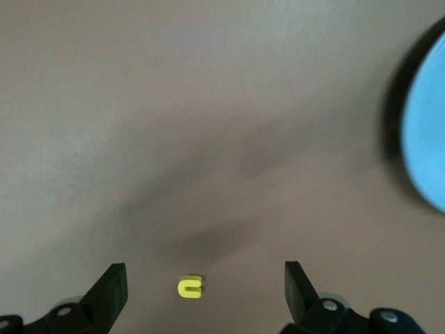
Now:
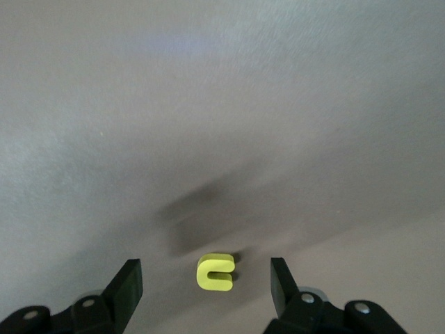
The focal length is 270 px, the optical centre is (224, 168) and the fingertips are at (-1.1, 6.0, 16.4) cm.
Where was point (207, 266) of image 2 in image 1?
[185, 284]
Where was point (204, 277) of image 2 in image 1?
[182, 289]
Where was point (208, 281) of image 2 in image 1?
[185, 292]
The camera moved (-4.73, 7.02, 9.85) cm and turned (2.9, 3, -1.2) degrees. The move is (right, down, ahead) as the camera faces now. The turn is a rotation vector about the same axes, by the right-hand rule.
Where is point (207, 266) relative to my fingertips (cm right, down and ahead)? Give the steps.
Same point in image 1: (185, 284)
Lens distortion: small
With the camera's turn undone = (185, 284) rotated by (-2.9, -3, 1.2) degrees = (167, 301)
Disparity in x = 167 - 207 = -40 px
Pixels from centre = 167 - 224 = -57 px
Depth = (focal length * move right - pixels from centre * move ahead) / disparity = (270 * (-4.73) - (-57) * 9.85) / (-40) = (-1277.1 - (-561.45)) / (-40) = -715.65 / (-40) = 17.9 cm
Right of the camera = (x - centre x) * depth / focal length = (207 - 224) * 17.9 / 270 = -1.1 cm
Down from the camera = (y - centre y) * depth / focal length = (266 - 168) * 17.9 / 270 = 6.5 cm
From the fingertips = (right, down, depth) - fingertips = (-1.1, 6.5, 17.9) - (-1.1, 6.0, 16.4) = (0.0, 0.5, 1.5) cm
Between the fingers? no
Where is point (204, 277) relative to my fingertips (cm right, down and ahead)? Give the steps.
Same point in image 1: (182, 289)
Lens distortion: small
With the camera's turn undone = (182, 289) rotated by (-2.9, -3, 1.2) degrees = (163, 306)
Disparity in x = 163 - 204 = -41 px
Pixels from centre = 163 - 224 = -61 px
Depth = (focal length * move right - pixels from centre * move ahead) / disparity = (270 * (-4.73) - (-61) * 9.85) / (-41) = (-1277.1 - (-600.85)) / (-41) = -676.25 / (-41) = 16.5 cm
Right of the camera = (x - centre x) * depth / focal length = (204 - 224) * 16.5 / 270 = -1.2 cm
Down from the camera = (y - centre y) * depth / focal length = (277 - 168) * 16.5 / 270 = 6.7 cm
From the fingertips = (right, down, depth) - fingertips = (-1.2, 6.7, 16.5) - (-1.1, 6.0, 16.4) = (-0.1, 0.7, 0.1) cm
Between the fingers? yes
